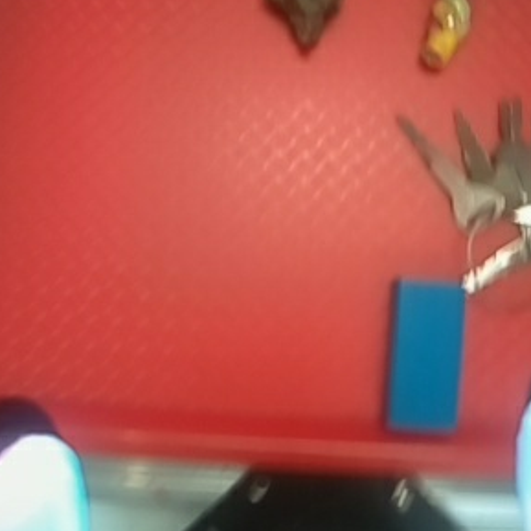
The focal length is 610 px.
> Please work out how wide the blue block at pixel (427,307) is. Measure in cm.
I'd say 2.9 cm.
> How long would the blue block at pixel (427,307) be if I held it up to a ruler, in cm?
Estimated 6.1 cm.
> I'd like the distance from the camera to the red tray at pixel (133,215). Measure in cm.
Around 27.1 cm.
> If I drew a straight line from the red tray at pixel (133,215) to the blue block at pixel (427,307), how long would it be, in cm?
Around 13.5 cm, point to point.
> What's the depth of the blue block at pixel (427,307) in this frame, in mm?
Depth: 255 mm.
